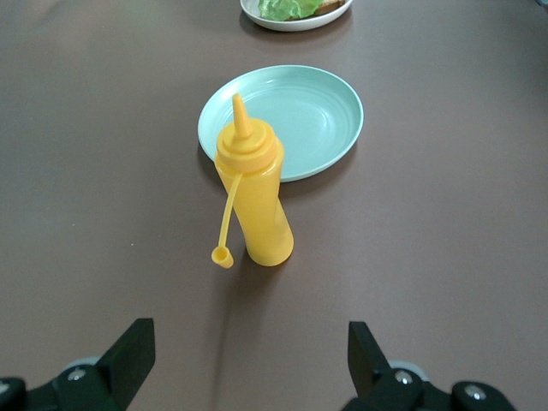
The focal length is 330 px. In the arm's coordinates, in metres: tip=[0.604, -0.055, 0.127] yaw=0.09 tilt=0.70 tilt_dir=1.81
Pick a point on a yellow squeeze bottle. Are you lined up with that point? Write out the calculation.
Yellow squeeze bottle: at (250, 150)
Spot straight below the gripper: (282, 362)
Offset right in the image ≈ 0.000 m
Offset up in the image ≈ 0.098 m
Image right, in the arm's axes = (cos(yaw), sin(yaw)) = (cos(0.09), sin(0.09)) = (0.996, 0.090)
Image up, in the arm's axes = (-sin(yaw), cos(yaw)) = (-0.090, 0.996)
Move = offset right × image right + offset up × image up = 0.000 × (0.996, 0.090) + 0.098 × (-0.090, 0.996) = (-0.009, 0.098) m
Target = tip + move = (0.604, -0.055) + (-0.009, 0.098) = (0.595, 0.043) m
Length of the move = √((-0.009)² + 0.098²) = 0.098 m
Lined up (within 0.02 m)? 0.098 ≥ 0.02, so no
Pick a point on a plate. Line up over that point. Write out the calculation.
Plate: at (312, 109)
Spot straight below the gripper: (282, 362)
Offset right in the image ≈ 0.048 m
Offset up in the image ≈ 0.298 m
Image right, in the arm's axes = (cos(yaw), sin(yaw)) = (cos(0.09), sin(0.09)) = (0.996, 0.090)
Image up, in the arm's axes = (-sin(yaw), cos(yaw)) = (-0.090, 0.996)
Move = offset right × image right + offset up × image up = 0.048 × (0.996, 0.090) + 0.298 × (-0.090, 0.996) = (0.021, 0.301) m
Target = tip + move = (0.604, -0.055) + (0.021, 0.301) = (0.625, 0.246) m
Length of the move = √(0.021² + 0.301²) = 0.302 m
Lined up already (within 0.02 m)? 0.302 ≥ 0.02, so no
